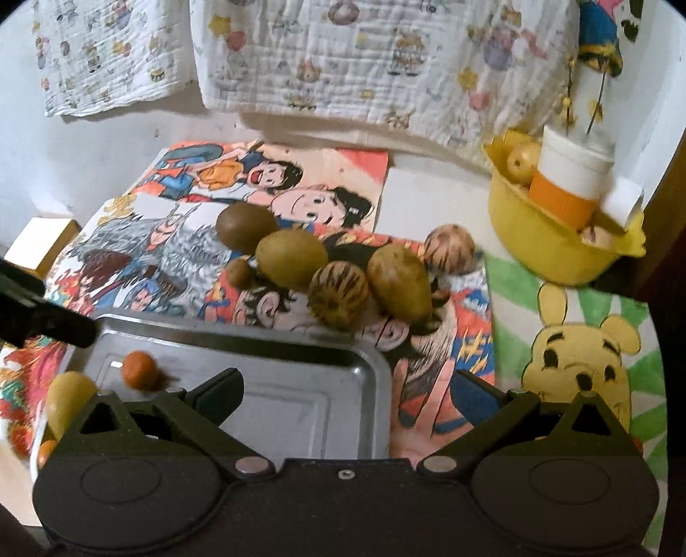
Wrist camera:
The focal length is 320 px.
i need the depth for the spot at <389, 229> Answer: roughly 14.0 inches
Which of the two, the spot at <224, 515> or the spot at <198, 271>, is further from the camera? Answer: the spot at <198, 271>
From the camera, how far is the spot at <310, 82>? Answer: roughly 13.2 inches
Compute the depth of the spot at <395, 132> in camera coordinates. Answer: roughly 15.1 inches
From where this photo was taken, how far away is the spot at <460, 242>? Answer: roughly 11.3 inches
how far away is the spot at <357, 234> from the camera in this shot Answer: roughly 13.6 inches
